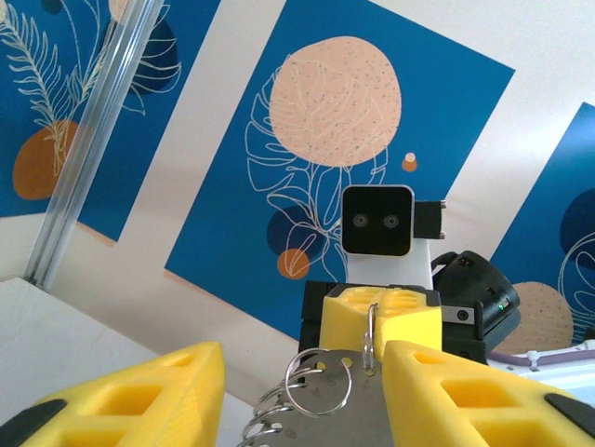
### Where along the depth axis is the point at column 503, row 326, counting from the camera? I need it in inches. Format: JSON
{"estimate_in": 11.0}

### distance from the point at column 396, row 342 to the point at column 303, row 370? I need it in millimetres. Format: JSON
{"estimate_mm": 59}

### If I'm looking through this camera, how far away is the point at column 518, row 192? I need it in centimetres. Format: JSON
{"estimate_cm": 64.1}

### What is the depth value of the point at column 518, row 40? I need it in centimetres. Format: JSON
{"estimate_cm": 61.8}

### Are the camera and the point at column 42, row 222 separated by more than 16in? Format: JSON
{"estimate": true}

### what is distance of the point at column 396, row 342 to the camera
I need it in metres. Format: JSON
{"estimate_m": 0.087}

